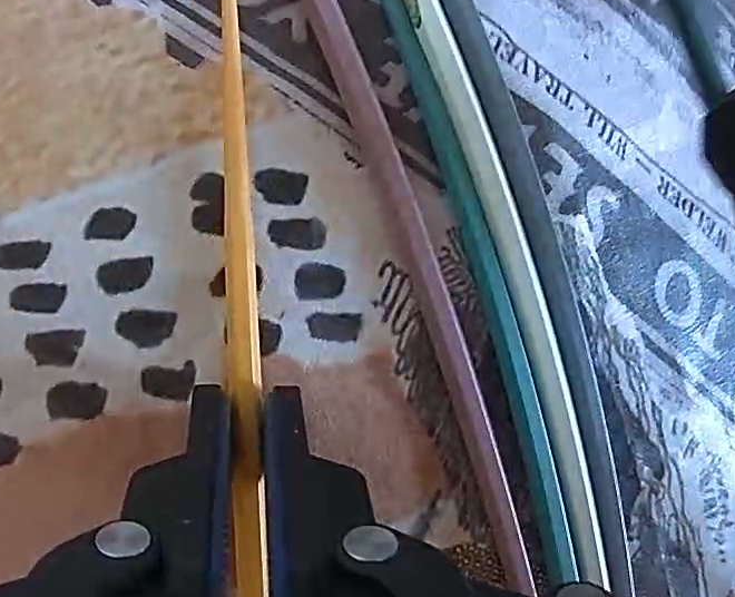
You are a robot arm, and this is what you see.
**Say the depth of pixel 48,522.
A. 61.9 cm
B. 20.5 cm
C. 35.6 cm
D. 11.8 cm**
D.

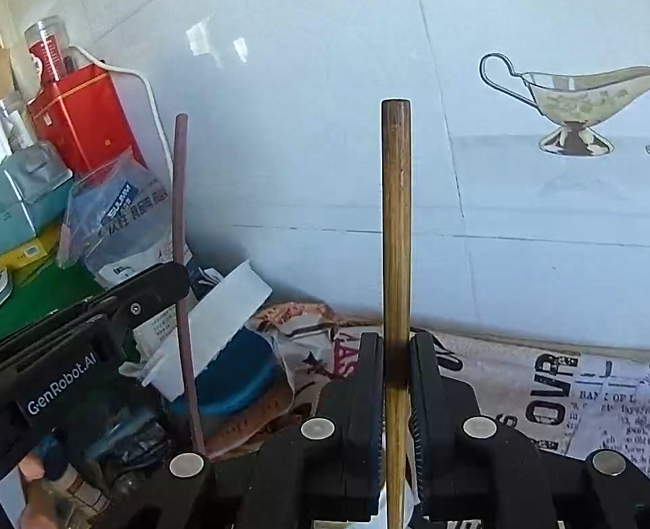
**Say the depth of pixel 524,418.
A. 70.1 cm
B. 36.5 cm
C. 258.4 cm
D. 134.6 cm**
B.

